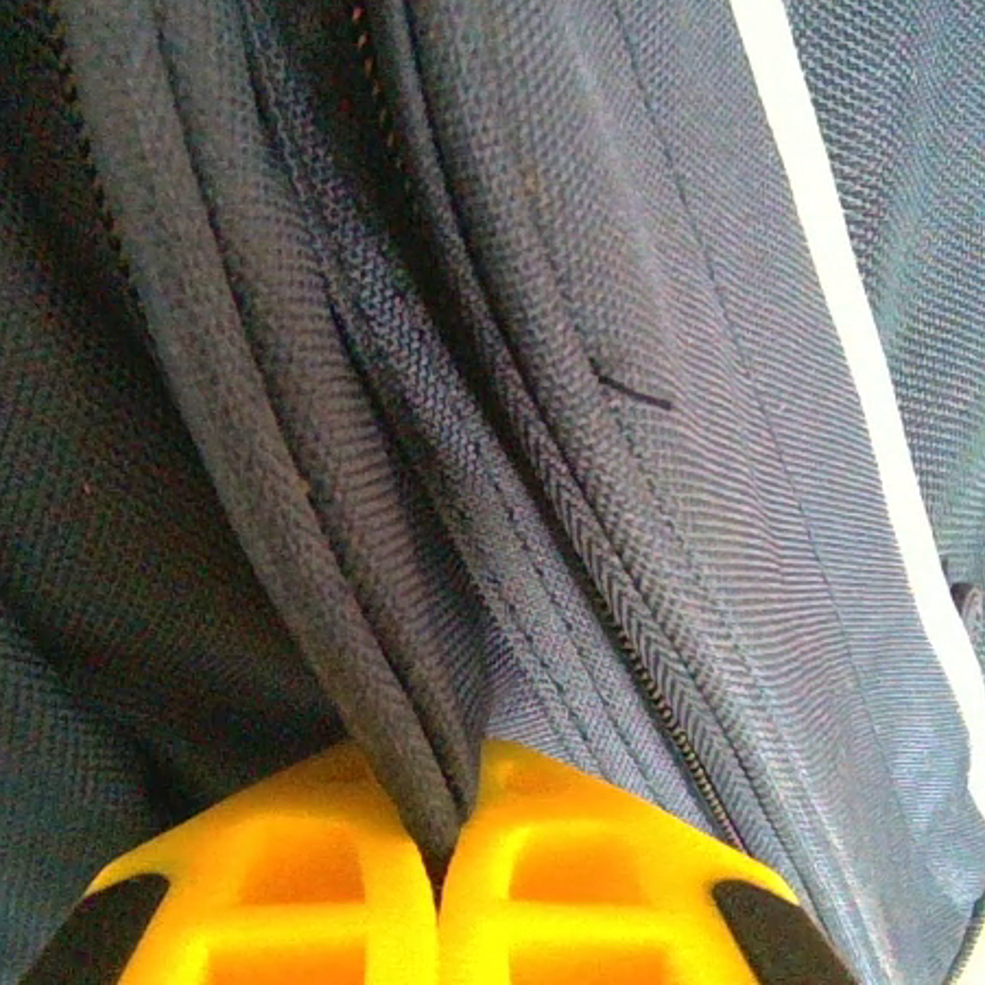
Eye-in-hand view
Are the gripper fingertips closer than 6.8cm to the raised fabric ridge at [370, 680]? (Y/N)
Y.
